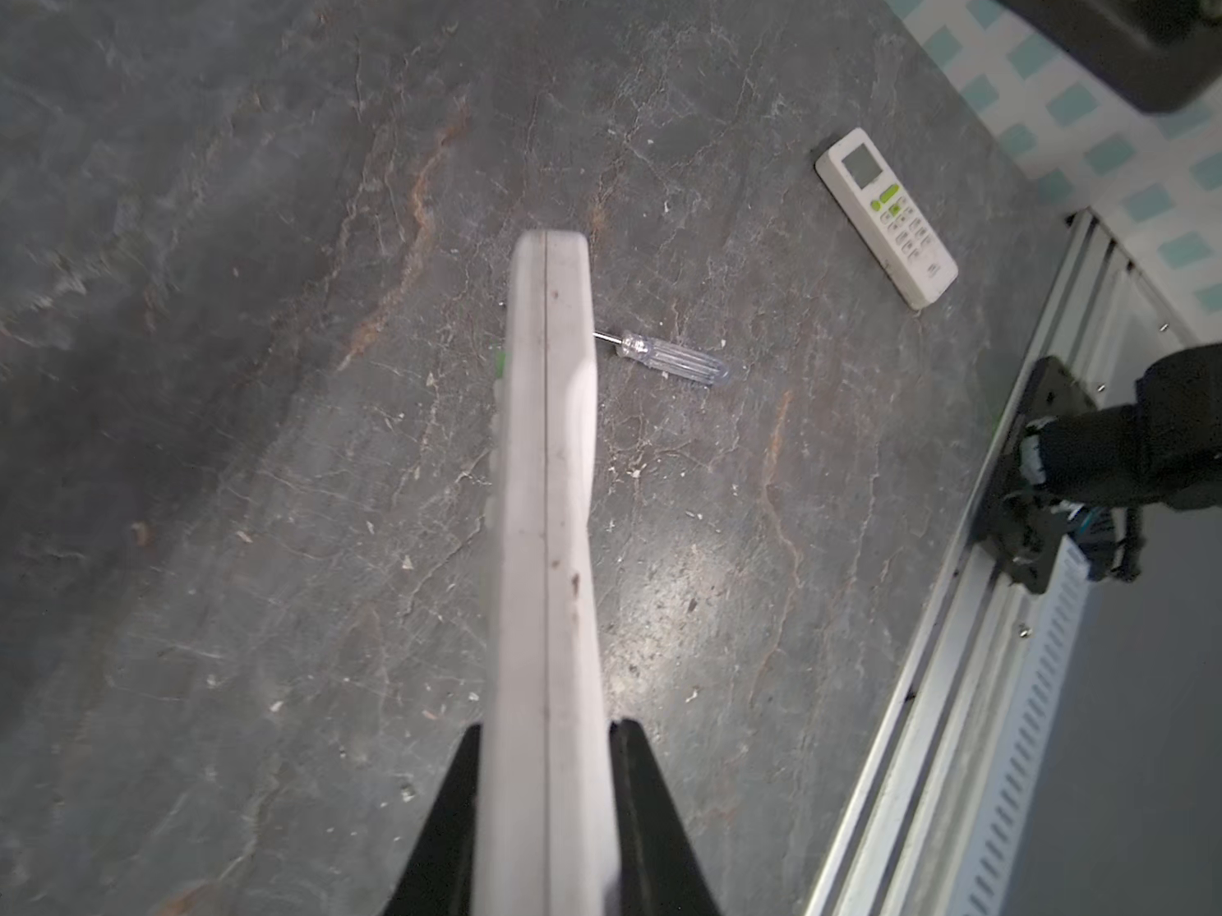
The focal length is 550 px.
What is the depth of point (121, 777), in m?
0.21
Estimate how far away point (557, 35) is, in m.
0.37
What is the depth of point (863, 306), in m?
0.42
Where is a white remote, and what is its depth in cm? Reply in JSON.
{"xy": [886, 216], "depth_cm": 42.7}
